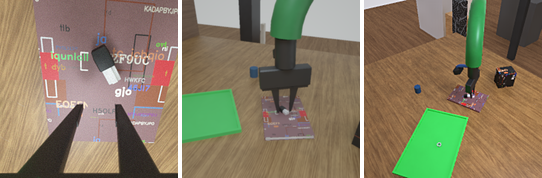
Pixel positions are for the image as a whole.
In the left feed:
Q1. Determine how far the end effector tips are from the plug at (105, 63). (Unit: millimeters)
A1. That's about 36 mm.

